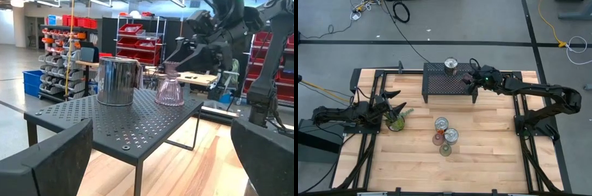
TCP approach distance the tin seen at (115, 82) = 27.6 cm
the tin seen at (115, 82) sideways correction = Left by 7.1 cm
